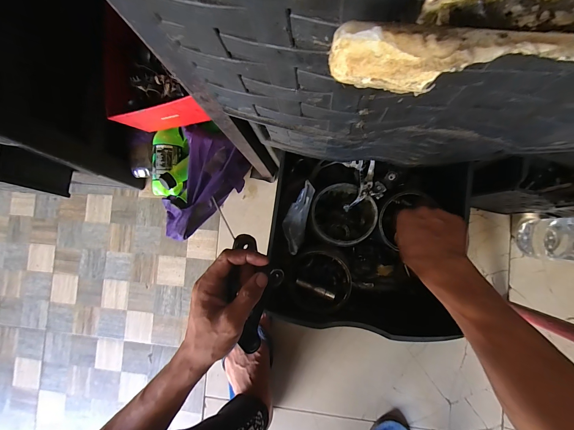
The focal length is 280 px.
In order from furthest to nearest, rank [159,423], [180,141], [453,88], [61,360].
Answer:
[61,360] > [180,141] > [159,423] > [453,88]

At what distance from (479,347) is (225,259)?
287 mm

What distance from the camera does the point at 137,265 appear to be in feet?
2.108

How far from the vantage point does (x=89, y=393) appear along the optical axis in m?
0.632

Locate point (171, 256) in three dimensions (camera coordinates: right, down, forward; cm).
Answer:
(-26.1, 9.4, 63.5)

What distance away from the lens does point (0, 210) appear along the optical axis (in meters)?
0.680

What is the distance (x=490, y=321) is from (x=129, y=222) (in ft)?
2.253

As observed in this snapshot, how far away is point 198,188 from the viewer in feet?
1.607

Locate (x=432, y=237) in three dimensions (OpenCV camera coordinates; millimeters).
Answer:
(185, 28, 362)

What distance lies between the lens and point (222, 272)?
31.9 cm

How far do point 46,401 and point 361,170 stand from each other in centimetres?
86.0

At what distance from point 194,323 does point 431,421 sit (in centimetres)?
55.4

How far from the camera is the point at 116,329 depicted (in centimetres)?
63.8

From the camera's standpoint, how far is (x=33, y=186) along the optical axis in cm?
43.3

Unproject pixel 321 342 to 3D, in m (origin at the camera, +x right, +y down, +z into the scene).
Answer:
(0.072, 0.270, 0.596)

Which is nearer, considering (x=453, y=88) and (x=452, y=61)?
(x=452, y=61)

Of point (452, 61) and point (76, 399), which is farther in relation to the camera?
point (76, 399)

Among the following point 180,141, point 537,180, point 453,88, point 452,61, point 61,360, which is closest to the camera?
point 452,61

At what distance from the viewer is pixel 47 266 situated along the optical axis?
0.667 metres

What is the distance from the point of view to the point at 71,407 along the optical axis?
62.7 cm

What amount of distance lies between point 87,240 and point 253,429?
1.781 ft

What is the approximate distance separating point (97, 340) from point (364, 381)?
0.602 meters

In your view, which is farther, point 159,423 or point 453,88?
point 159,423
